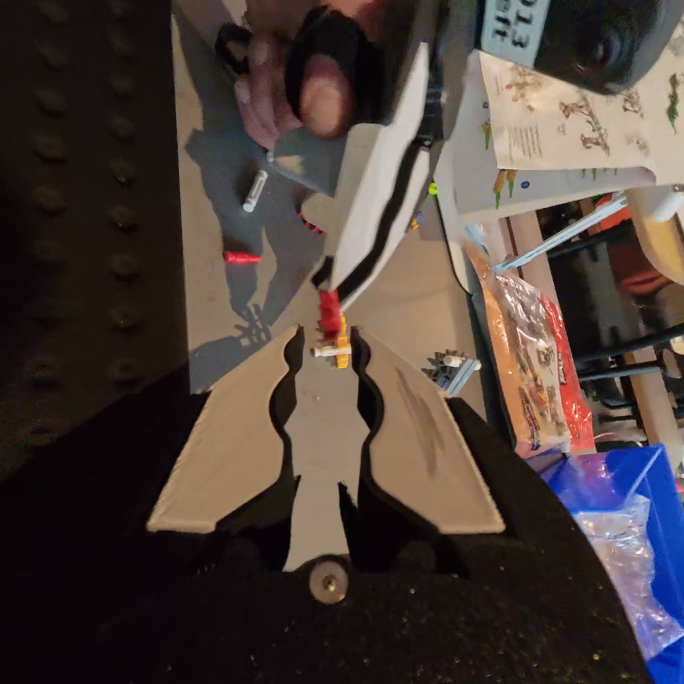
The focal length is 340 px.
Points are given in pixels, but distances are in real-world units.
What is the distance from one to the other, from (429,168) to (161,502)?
0.683 ft

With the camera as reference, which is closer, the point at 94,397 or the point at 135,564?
the point at 135,564

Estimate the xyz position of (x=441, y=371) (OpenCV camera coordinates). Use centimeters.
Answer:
(6.0, 1.9, 20.8)

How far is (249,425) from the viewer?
83 millimetres

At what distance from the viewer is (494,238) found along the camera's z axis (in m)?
0.484

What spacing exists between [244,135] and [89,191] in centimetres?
12.5

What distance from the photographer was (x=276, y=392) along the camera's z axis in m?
0.095

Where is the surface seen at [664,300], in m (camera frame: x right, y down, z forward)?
(1.469, -0.176, 1.619)

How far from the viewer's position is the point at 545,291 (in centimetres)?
61.0

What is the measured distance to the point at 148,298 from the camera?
0.140 metres

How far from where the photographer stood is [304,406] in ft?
0.663

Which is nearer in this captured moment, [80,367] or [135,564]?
[135,564]

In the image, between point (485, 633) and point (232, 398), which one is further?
point (232, 398)

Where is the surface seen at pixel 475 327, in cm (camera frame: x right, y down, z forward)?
(14.9, -1.3, 38.8)

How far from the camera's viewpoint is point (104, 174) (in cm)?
14.2

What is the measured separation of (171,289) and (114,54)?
0.111 meters

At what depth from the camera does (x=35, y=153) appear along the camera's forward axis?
128 mm

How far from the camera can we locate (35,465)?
10.2 centimetres

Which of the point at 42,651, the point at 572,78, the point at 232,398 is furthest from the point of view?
the point at 572,78

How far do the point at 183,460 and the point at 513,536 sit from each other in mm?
68

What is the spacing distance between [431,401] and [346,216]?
0.083 meters

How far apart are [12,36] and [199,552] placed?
199 mm

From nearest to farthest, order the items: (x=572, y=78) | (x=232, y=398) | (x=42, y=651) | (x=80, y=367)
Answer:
(x=42, y=651) → (x=232, y=398) → (x=80, y=367) → (x=572, y=78)
